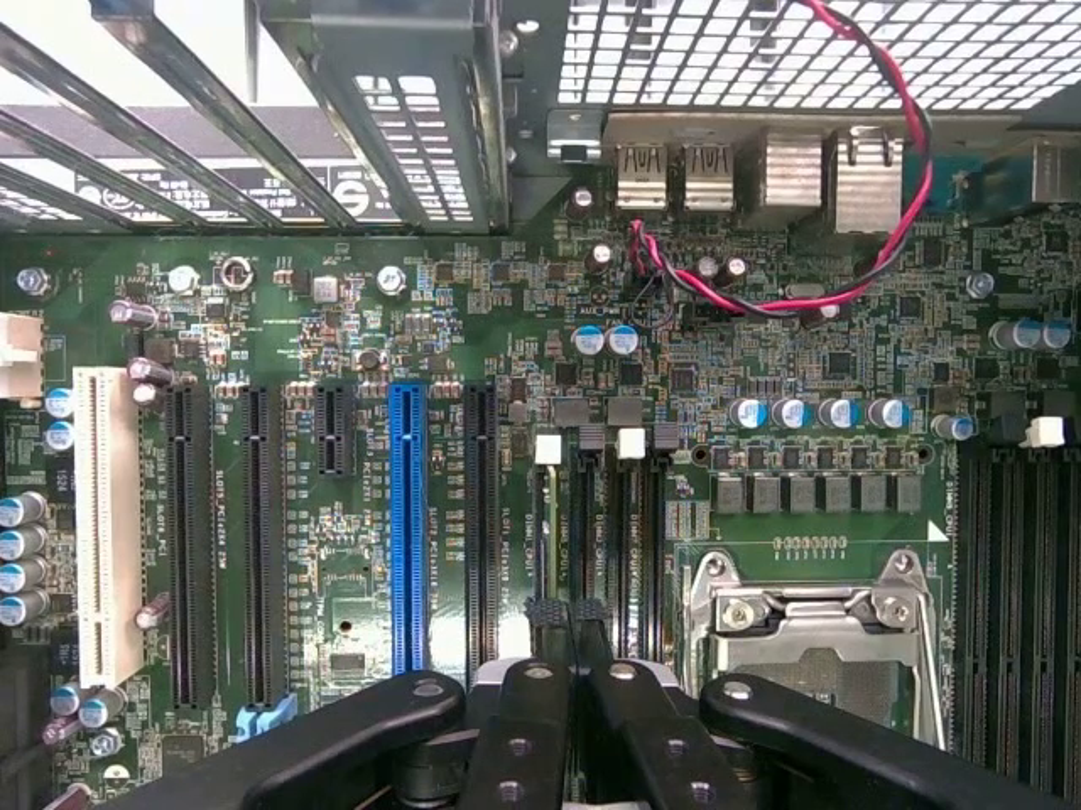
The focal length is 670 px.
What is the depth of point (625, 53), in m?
0.128
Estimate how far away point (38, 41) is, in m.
0.090
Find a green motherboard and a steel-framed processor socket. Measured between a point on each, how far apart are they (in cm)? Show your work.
Green motherboard: at (813, 336), depth ≈ 19.3 cm
Steel-framed processor socket: at (820, 635), depth ≈ 18.7 cm
Gap in the image plane ≈ 8.5 cm
Depth gap = 19.3 − 18.7 = 0.6 cm
Distance = √(gap in the image plane² + depth gap²) = √(8.5² + 0.6²) = 8.5 cm
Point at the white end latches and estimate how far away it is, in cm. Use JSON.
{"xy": [546, 448], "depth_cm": 17.4}
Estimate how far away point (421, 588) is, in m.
0.186
